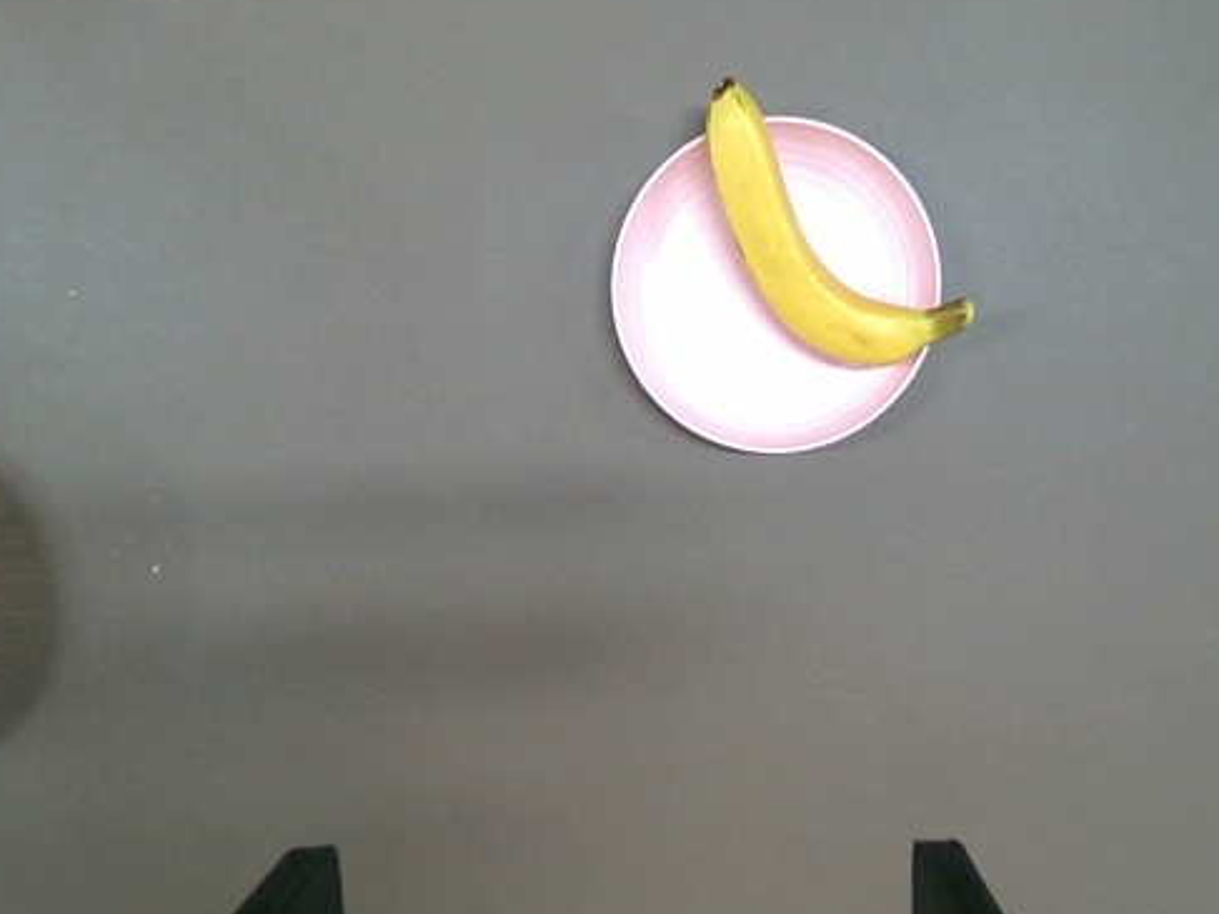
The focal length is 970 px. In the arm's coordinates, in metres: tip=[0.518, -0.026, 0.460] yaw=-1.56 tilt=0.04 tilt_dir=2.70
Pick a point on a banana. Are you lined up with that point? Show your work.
Banana: pixel (862, 329)
Going straight down, the gripper lands at: (680, 491)
Gap right in the picture: about 0.108 m
Gap up in the picture: about 0.100 m
Picture right, in the arm's axes = (cos(yaw), sin(yaw)) = (cos(-1.56), sin(-1.56)) = (0.011, -1.000)
Picture up, in the arm's axes = (-sin(yaw), cos(yaw)) = (1.000, 0.011)
Move = gap right * picture right + gap up * picture up = 0.108 * (0.011, -1.000) + 0.100 * (1.000, 0.011) = (0.101, -0.107) m
Goal = tip + move = (0.518, -0.026) + (0.101, -0.107) = (0.619, -0.133) m
Distance to move = sqrt(0.101^2 + (-0.107)^2) = 0.147 m
Lined up (within 0.02 m)? 0.147 >= 0.02, so no
